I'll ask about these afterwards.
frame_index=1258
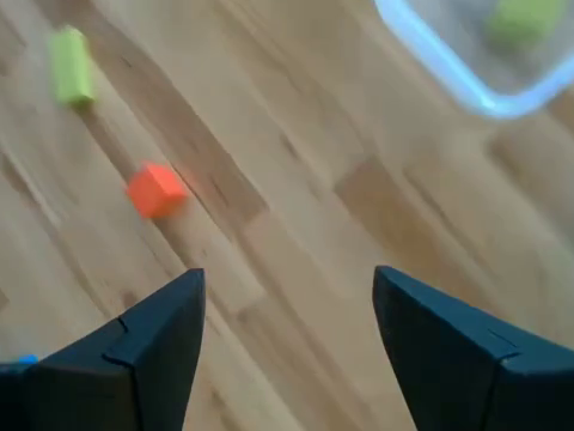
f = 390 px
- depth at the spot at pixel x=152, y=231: 0.325 meters
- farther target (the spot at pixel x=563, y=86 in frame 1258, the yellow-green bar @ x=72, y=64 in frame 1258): the yellow-green bar @ x=72, y=64 in frame 1258
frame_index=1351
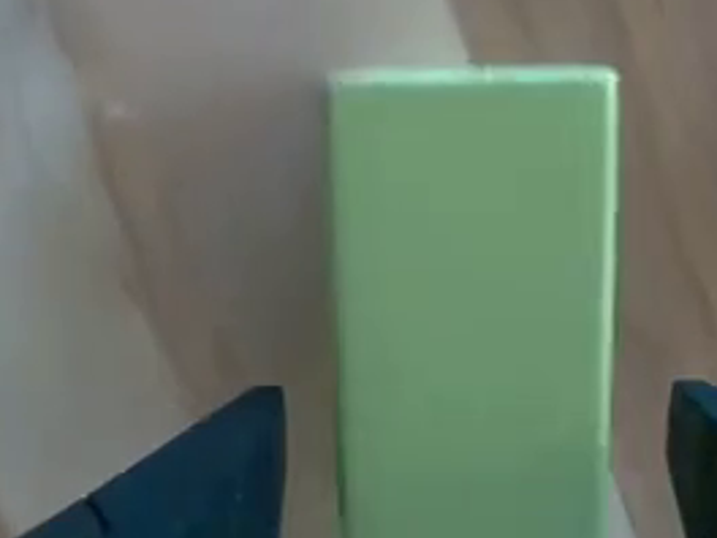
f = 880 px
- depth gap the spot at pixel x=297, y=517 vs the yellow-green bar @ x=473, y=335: 0.040 meters
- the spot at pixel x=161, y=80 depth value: 0.119 meters
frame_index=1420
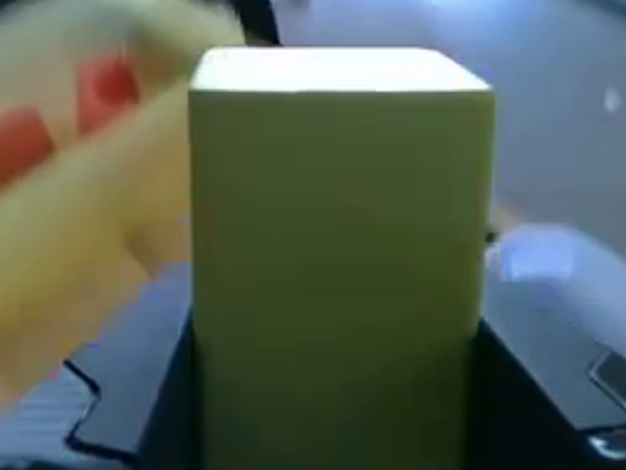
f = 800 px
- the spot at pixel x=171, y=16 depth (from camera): 0.418 meters
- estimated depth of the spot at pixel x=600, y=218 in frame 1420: 1.453 meters
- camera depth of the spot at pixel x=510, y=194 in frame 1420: 1.506 meters
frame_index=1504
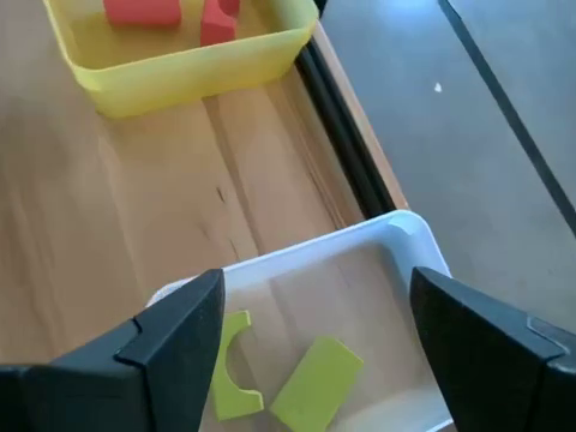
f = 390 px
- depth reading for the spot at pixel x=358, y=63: 1.506 meters
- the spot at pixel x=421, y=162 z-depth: 1.415 meters
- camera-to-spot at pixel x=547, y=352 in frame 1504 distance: 0.061 meters
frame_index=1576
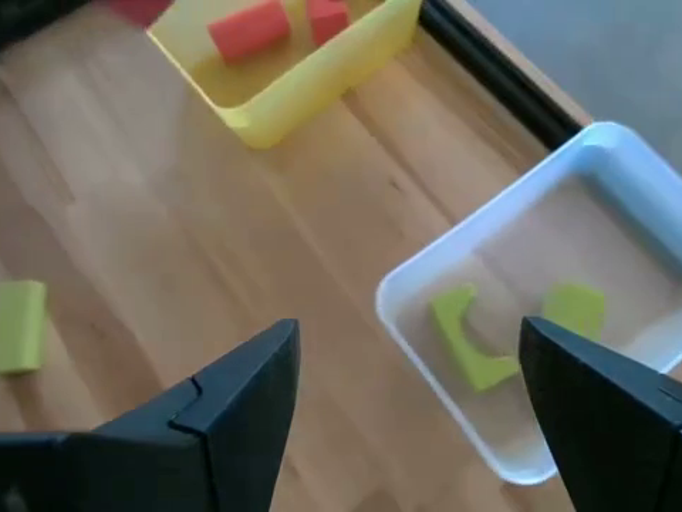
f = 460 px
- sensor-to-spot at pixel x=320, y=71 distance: 0.333 meters
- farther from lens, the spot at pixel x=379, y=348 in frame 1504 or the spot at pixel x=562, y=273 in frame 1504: the spot at pixel x=562, y=273 in frame 1504
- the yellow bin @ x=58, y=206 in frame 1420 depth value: 0.344 meters
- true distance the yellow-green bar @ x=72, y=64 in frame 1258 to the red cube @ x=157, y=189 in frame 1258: 0.146 meters
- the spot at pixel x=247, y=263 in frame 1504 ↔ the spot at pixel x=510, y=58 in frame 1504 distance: 1.944 meters
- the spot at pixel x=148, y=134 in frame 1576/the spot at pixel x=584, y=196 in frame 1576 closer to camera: the spot at pixel x=584, y=196 in frame 1576
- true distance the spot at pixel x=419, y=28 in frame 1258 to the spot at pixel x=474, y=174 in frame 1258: 0.106 meters
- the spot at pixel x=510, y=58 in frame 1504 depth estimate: 1.745 meters
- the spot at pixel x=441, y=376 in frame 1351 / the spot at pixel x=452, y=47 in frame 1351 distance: 0.046 meters
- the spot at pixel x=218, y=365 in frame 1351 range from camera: 0.128 meters
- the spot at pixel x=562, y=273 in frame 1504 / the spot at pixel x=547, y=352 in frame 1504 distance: 1.664 meters
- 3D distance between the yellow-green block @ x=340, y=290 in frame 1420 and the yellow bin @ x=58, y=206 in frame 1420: 0.289 meters
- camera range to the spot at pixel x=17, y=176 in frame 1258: 0.357 meters
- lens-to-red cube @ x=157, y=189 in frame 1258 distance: 0.288 meters
